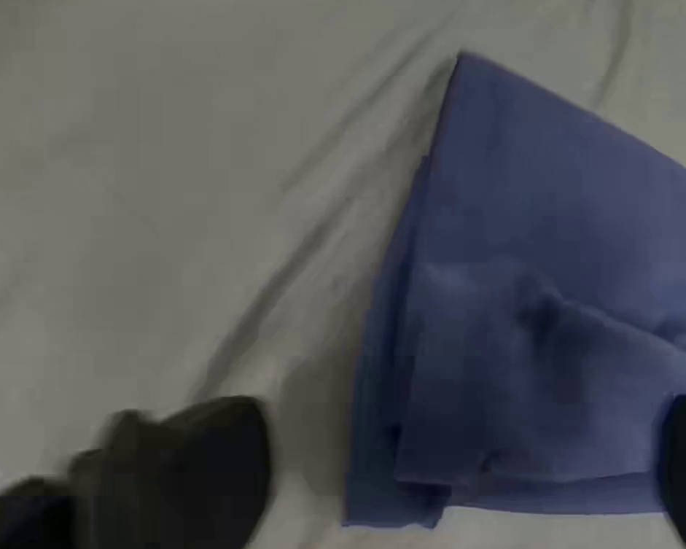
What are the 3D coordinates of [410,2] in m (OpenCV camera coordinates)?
(0.024, -0.122, 0.158)

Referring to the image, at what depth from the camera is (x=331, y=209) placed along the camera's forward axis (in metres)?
0.136

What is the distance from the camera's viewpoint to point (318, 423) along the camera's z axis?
123 mm

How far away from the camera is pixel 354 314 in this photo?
0.131 m

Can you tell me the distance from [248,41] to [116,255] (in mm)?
90

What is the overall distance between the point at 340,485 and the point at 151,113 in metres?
0.134

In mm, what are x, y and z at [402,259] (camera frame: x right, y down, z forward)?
(19, -5, 136)

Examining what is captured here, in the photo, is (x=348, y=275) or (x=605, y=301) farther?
(x=605, y=301)

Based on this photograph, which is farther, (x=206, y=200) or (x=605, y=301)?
(x=605, y=301)

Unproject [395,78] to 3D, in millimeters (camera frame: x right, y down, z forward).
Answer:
(18, -76, 149)

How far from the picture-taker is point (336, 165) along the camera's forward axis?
139mm

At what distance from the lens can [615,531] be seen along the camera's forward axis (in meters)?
0.136

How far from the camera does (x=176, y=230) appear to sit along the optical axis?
0.126 meters

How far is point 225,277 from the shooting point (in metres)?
0.126

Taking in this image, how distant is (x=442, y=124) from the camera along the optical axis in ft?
0.477

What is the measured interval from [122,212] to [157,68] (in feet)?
0.178

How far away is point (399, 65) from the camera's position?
0.151 m

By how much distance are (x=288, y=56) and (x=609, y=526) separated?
236mm

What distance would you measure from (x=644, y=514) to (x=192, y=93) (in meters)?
0.260
